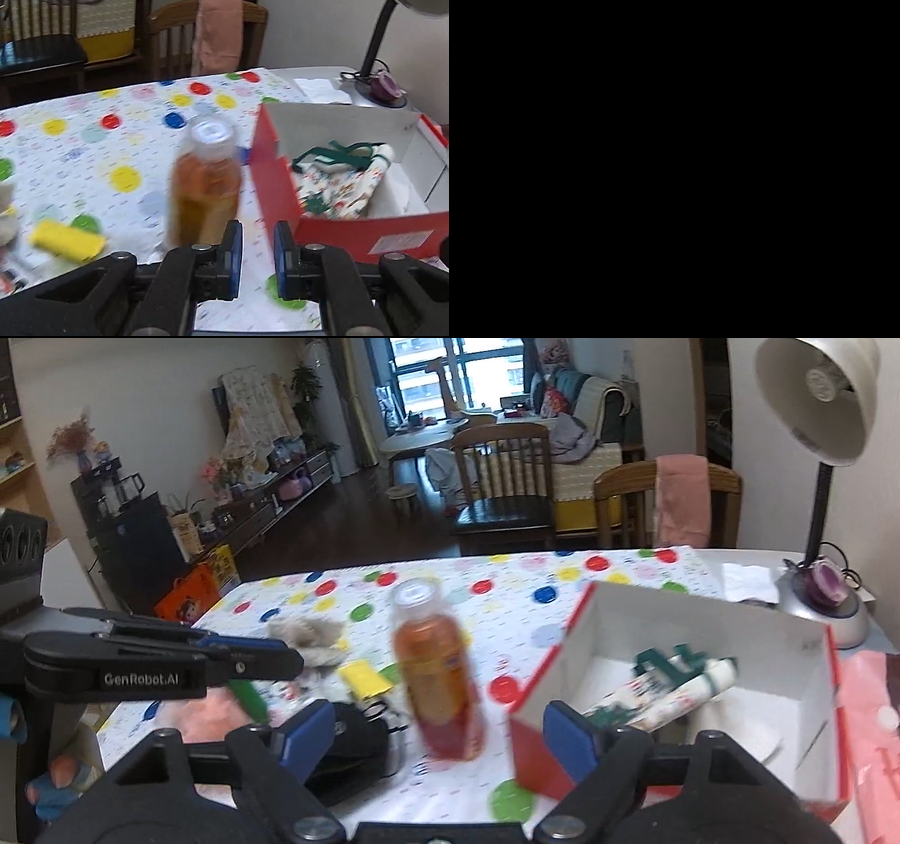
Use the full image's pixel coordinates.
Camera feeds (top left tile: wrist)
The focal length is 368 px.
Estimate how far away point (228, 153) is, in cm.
28.7
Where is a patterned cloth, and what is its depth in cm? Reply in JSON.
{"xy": [335, 183], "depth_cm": 47.8}
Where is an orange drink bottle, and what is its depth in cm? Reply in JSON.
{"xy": [207, 187], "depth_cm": 29.0}
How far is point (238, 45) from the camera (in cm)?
122.4
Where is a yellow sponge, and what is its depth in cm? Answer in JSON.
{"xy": [67, 240], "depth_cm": 35.4}
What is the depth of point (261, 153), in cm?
48.0
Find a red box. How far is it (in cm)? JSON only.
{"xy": [343, 235], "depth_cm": 35.5}
